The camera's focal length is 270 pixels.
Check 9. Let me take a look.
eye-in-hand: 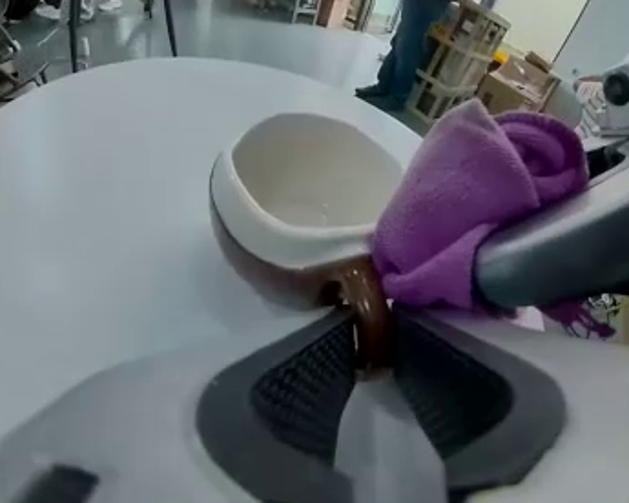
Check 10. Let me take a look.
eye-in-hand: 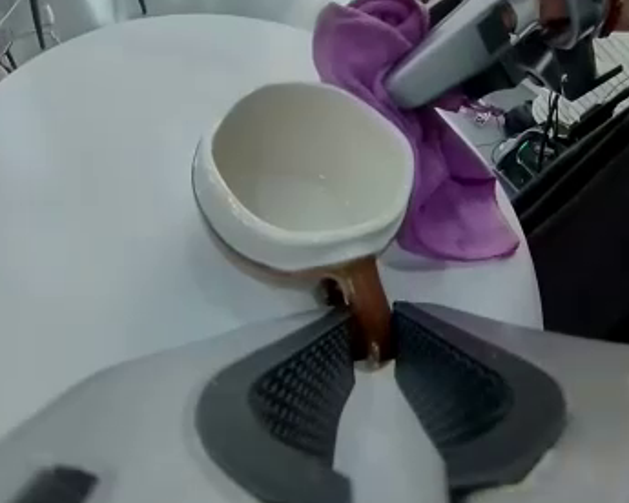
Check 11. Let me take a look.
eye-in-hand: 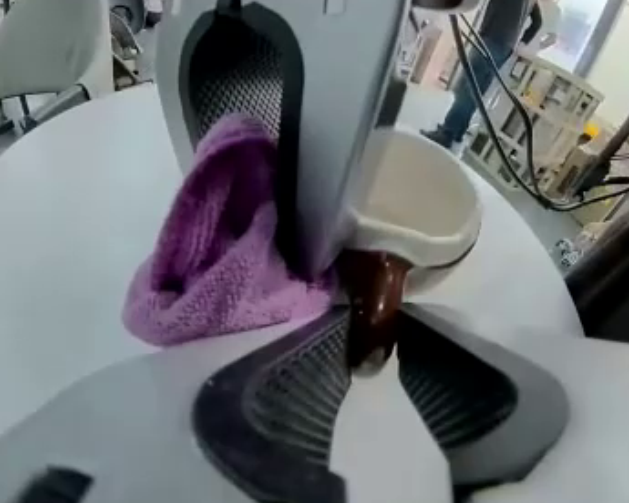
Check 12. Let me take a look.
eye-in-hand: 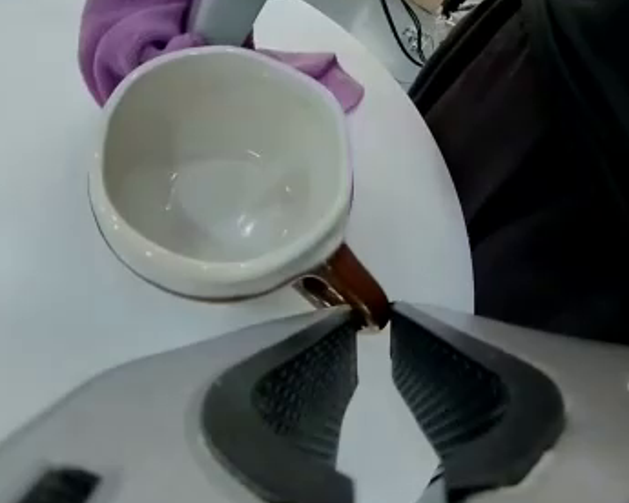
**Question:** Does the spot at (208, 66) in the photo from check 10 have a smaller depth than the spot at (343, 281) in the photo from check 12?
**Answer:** nope

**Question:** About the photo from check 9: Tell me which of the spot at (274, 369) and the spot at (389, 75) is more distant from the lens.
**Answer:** spot at (389, 75)

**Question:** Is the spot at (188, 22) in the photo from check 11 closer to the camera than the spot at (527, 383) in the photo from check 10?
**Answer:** nope

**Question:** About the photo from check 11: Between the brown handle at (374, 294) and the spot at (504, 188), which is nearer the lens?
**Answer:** brown handle at (374, 294)

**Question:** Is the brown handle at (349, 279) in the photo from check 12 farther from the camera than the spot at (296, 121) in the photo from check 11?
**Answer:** yep

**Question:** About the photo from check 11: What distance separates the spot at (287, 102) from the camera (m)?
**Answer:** 0.1

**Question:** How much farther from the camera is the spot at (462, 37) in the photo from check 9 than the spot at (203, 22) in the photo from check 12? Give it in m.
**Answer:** 1.3

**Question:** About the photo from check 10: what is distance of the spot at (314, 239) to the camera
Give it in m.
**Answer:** 0.1

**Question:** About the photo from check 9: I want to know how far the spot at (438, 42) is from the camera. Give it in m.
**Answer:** 1.5

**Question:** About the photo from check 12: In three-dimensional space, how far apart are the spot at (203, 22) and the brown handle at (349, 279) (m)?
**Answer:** 0.1

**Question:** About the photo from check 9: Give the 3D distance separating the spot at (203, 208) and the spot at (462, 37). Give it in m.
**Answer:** 2.2

